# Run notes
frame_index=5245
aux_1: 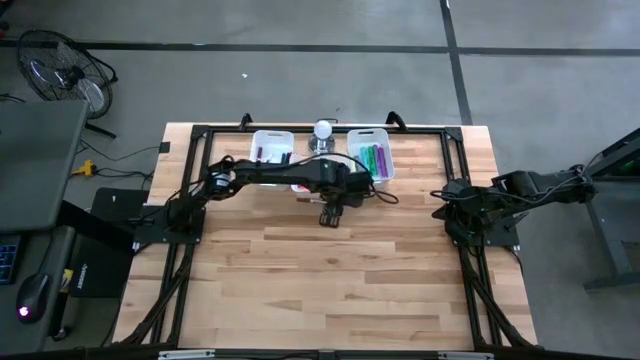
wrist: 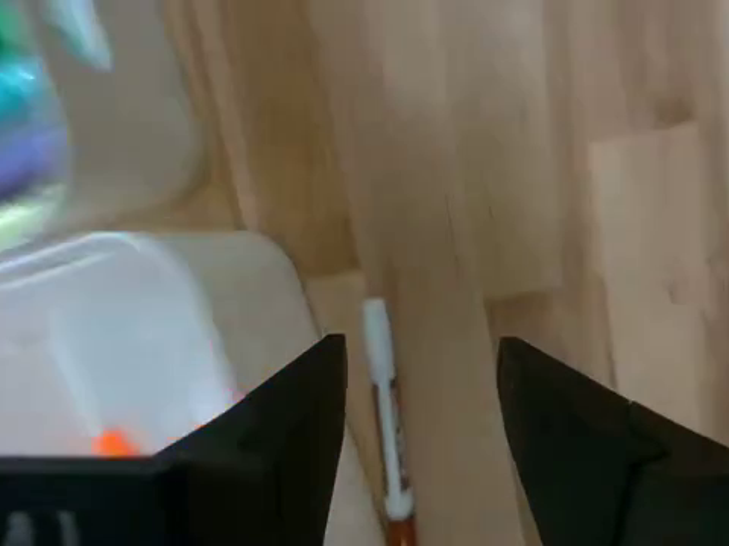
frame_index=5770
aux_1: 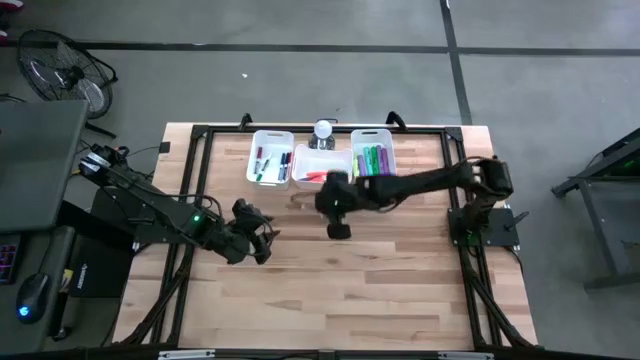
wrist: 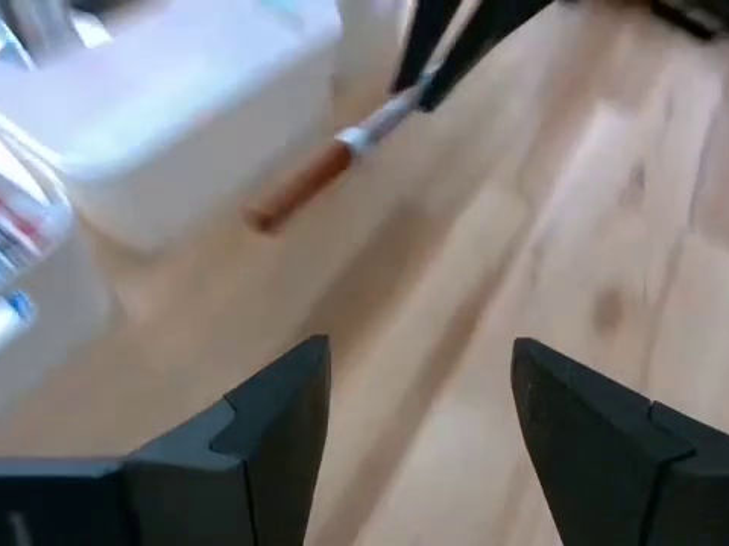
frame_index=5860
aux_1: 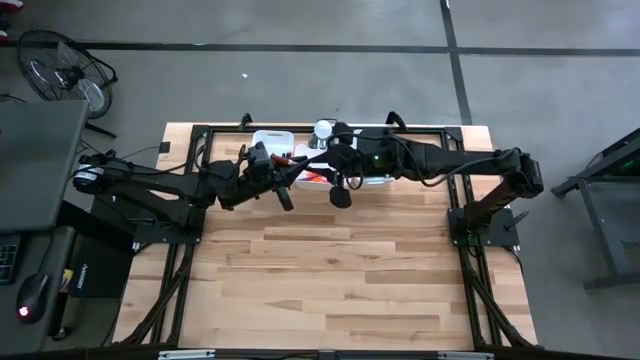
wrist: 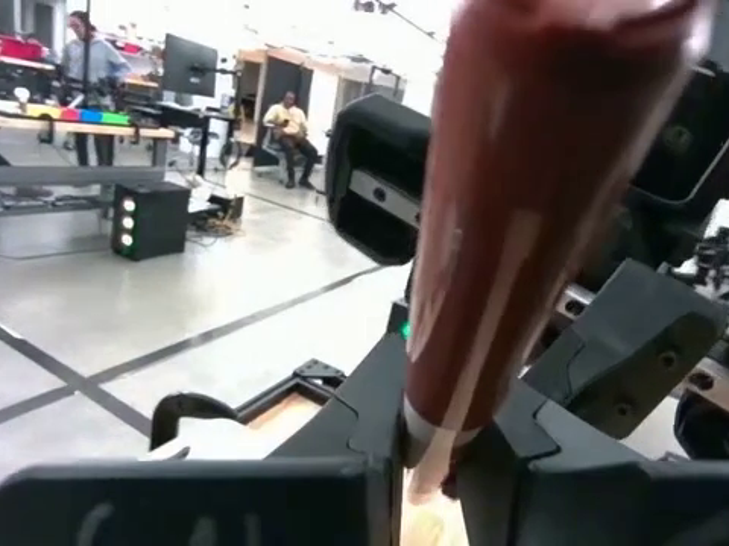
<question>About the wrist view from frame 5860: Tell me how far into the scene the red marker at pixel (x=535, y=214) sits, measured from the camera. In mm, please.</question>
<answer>41 millimetres</answer>
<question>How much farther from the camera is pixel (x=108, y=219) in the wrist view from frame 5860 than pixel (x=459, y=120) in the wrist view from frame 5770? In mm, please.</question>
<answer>3728 millimetres</answer>
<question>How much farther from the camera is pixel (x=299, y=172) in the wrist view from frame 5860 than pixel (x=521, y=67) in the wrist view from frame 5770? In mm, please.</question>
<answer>4627 millimetres</answer>
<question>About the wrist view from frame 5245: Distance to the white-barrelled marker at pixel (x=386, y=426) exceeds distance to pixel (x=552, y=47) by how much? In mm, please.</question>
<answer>41 millimetres</answer>
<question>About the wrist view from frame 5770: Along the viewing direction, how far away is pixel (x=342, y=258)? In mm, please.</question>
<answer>313 millimetres</answer>
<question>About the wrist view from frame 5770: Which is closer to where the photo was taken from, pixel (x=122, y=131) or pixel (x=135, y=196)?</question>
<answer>Pixel (x=135, y=196)</answer>
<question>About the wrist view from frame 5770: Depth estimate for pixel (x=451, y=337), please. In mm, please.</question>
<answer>287 millimetres</answer>
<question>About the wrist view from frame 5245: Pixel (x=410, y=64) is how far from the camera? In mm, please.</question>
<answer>172 millimetres</answer>
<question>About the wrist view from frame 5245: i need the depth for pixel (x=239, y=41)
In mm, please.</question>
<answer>184 millimetres</answer>
